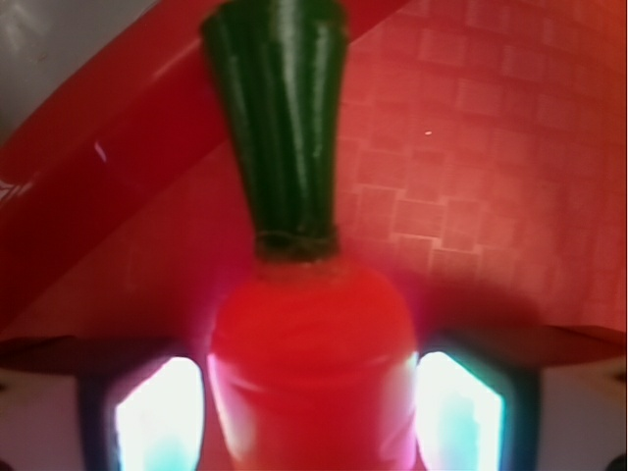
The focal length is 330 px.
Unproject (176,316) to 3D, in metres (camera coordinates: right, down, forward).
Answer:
(-0.030, 0.019, 0.080)

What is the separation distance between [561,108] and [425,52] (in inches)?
1.73

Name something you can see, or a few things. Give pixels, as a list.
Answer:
- stem (284, 129)
- carrot (309, 333)

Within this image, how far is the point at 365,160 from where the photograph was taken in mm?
85

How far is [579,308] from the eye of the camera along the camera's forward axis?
9.1 cm

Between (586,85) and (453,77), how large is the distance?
0.143 ft

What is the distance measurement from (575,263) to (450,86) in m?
0.06

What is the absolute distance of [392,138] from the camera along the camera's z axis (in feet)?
0.28

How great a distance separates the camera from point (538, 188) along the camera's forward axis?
0.290 ft

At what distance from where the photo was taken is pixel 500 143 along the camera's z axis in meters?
0.09

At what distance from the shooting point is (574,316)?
0.09 metres

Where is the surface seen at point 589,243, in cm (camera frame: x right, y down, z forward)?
(8.7, 0.1, 9.0)

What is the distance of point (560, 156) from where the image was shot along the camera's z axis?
88 mm

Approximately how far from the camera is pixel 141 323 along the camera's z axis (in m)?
0.08
